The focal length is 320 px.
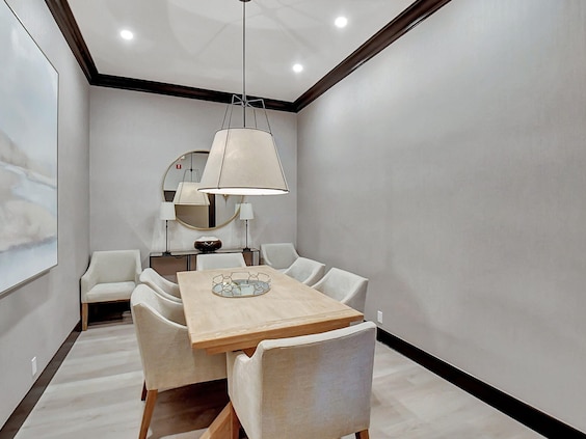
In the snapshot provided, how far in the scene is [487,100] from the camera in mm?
2190

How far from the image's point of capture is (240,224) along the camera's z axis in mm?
4835

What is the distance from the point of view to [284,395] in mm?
1227

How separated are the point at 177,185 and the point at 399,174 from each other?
9.84ft

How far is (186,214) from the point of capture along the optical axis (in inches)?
178

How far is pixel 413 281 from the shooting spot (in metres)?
2.83

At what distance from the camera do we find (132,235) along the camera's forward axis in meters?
4.24

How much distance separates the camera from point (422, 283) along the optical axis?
2.72 m

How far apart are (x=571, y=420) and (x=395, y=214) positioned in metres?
1.80

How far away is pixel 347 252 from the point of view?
149 inches

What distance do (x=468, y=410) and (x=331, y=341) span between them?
155 cm

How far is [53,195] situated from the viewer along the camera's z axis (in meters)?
2.42

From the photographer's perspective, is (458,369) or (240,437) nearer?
(240,437)

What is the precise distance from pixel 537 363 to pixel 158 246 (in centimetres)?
414

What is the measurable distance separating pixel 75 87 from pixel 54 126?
1.09 meters

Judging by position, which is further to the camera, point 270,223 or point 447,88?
point 270,223

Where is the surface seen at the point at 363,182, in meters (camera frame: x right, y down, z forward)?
(0.76, -0.41, 3.49)

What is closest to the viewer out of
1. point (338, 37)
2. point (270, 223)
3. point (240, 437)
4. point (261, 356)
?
point (261, 356)

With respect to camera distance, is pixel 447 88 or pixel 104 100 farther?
pixel 104 100

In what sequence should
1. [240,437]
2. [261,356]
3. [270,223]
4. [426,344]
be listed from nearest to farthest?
[261,356]
[240,437]
[426,344]
[270,223]

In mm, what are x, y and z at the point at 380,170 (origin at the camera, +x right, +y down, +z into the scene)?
(881, -490, 3226)

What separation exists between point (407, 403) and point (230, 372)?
1.36m

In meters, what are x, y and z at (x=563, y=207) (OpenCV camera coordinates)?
(1.49, -0.07, 1.78)
